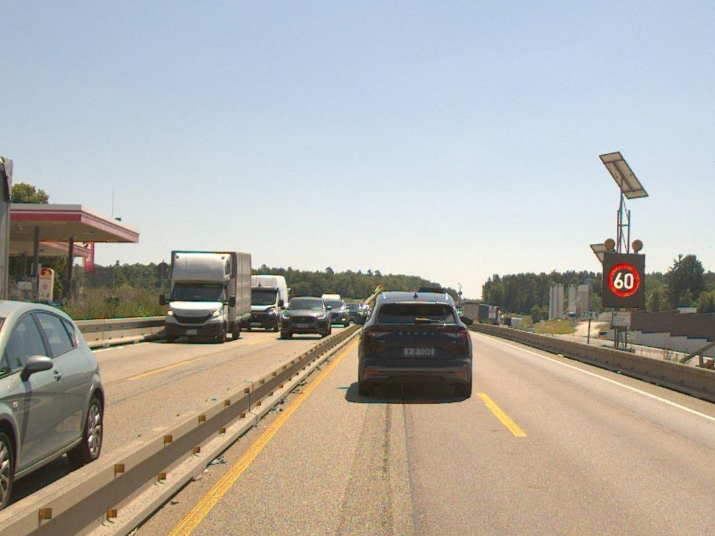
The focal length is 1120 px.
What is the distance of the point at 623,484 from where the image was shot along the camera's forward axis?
30.1ft

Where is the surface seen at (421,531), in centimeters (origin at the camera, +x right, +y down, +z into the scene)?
(43, 167, 742)

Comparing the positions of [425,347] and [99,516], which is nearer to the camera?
[99,516]

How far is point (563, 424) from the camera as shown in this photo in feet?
45.1

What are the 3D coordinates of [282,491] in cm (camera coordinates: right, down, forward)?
(-59, 168, 890)

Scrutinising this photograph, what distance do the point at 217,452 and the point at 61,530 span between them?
4712 millimetres

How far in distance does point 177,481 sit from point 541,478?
120 inches

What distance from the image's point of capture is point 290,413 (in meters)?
14.9

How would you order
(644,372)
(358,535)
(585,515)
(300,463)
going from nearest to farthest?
(358,535)
(585,515)
(300,463)
(644,372)

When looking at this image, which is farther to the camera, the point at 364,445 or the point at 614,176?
the point at 614,176

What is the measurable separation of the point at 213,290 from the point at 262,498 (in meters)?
33.0

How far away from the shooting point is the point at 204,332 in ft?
129

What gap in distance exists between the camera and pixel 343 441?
471 inches

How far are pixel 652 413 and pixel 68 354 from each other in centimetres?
882

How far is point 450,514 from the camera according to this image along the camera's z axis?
7.91 metres

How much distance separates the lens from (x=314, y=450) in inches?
442

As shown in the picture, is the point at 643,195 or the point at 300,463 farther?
the point at 643,195

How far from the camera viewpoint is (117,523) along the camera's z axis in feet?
23.1

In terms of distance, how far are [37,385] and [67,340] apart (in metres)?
1.19

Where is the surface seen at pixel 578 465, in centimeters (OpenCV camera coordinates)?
(204, 174, 1022)

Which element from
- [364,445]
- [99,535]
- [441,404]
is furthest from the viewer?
[441,404]

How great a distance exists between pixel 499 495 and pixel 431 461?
6.49ft

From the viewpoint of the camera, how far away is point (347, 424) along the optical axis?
1354 cm
